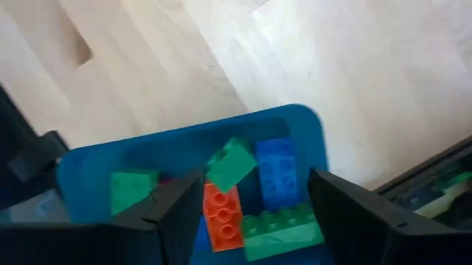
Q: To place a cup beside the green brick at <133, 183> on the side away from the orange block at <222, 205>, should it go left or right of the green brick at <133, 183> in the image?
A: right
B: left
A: B: left
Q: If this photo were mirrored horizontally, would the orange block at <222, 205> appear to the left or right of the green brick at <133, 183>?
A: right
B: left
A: B: left
